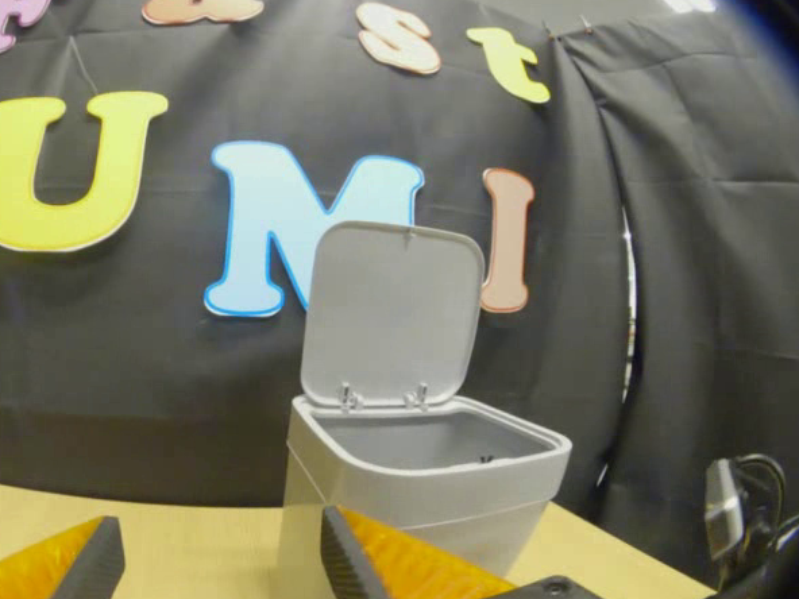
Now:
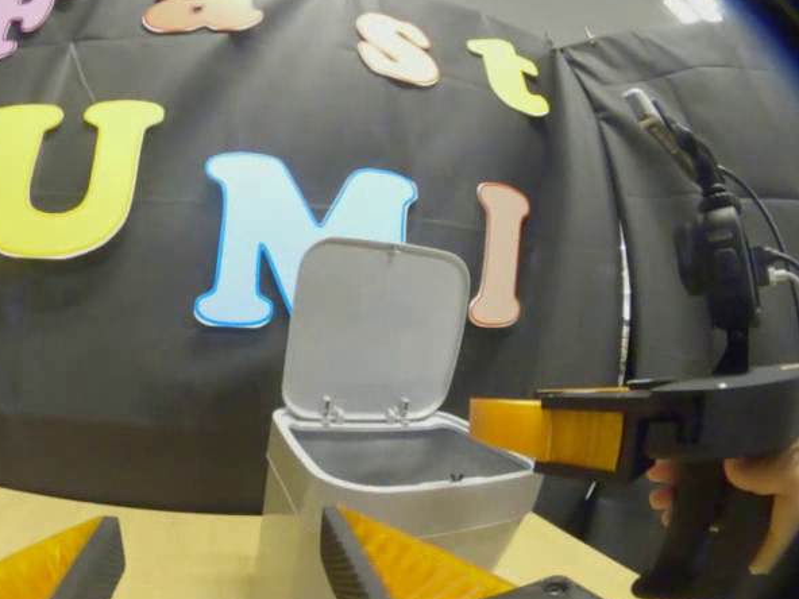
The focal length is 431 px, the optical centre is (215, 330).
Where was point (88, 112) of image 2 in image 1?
[90, 104]
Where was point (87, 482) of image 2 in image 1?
[99, 479]
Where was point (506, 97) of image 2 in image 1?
[508, 85]
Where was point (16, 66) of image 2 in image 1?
[16, 61]
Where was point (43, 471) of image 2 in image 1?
[55, 468]
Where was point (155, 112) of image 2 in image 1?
[159, 103]
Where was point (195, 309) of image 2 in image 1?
[205, 299]
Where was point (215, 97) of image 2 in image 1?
[218, 87]
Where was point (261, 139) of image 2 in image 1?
[266, 128]
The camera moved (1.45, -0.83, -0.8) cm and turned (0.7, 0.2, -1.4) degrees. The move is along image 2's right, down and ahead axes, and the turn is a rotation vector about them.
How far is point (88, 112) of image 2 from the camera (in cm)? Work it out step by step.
Match in image 1: (90, 104)
Lens distortion: too large to triangulate
Depth ≈ 63.5 cm
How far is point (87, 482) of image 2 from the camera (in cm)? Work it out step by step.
Match in image 1: (99, 479)
Lens distortion: too large to triangulate
Depth ≈ 69.4 cm
